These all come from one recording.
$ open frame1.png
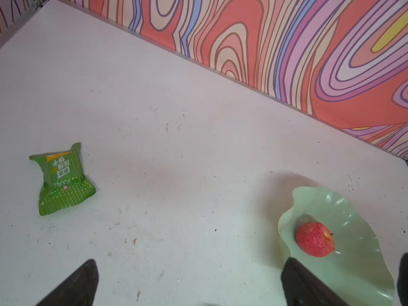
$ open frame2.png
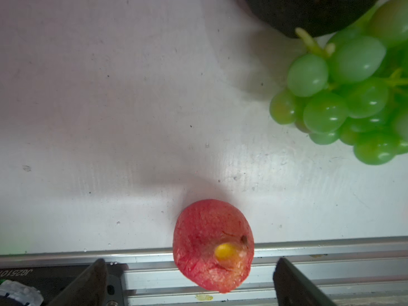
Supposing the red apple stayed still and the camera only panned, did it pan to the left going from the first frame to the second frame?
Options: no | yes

no

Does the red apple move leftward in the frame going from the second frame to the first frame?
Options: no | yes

no

